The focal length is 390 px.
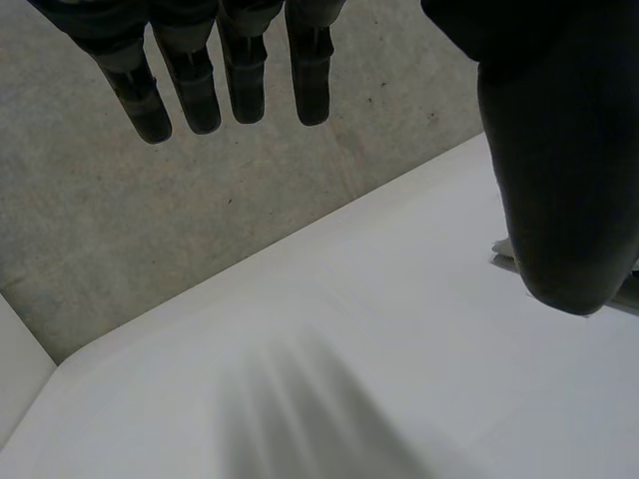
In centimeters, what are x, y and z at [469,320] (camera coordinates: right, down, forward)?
(11.7, 6.1, 30.7)

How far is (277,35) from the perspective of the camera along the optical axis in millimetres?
645

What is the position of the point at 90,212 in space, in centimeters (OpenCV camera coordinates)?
(-35.5, -4.8, 60.0)

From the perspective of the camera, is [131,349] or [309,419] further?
[131,349]

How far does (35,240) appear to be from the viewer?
0.583 meters

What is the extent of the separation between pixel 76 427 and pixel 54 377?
0.203 metres

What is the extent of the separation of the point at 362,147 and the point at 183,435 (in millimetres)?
561

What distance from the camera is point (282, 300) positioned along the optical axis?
0.472 m

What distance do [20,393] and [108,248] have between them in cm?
22.5

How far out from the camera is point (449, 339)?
29.6cm

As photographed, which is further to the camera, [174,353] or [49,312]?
[49,312]

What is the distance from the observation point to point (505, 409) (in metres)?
0.228

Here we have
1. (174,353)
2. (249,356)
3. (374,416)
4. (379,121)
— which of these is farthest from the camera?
(379,121)

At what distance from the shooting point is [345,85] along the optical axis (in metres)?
0.697

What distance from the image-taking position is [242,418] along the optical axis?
12.28 inches

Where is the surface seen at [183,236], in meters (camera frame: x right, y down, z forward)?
(-0.228, -0.011, 0.649)

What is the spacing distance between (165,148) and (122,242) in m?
0.166

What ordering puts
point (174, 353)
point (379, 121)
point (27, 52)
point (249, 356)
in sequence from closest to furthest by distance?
point (249, 356)
point (174, 353)
point (27, 52)
point (379, 121)

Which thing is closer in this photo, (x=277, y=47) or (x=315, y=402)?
(x=315, y=402)

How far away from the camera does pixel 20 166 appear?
56.1 cm

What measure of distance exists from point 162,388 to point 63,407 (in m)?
0.152

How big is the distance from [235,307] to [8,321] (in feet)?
1.093

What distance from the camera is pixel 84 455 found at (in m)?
0.347
